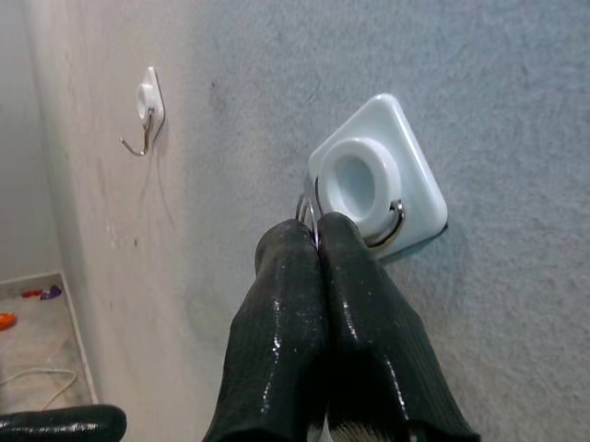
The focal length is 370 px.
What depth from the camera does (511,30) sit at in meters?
0.073

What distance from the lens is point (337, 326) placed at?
6.2 cm

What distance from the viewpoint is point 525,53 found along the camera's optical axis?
71mm

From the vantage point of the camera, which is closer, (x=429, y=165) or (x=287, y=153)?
(x=429, y=165)

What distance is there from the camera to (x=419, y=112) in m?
0.092

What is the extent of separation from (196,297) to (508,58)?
0.222m

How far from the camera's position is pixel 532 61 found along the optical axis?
0.071 meters

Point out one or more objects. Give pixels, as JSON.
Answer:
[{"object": "thin metal key ring", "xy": [306, 210]}]

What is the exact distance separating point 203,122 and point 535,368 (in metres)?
0.179

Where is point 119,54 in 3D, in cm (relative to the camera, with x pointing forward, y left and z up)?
(34.2, 16.1, 14.9)

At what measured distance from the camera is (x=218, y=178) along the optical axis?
0.636 ft

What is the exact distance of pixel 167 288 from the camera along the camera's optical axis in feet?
1.040

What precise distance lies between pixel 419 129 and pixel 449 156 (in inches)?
0.41

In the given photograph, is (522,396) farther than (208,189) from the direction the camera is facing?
No

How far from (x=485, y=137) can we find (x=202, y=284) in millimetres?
194

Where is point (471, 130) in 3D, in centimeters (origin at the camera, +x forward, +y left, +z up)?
(8.2, -3.9, 1.9)

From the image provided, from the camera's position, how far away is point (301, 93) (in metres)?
0.127
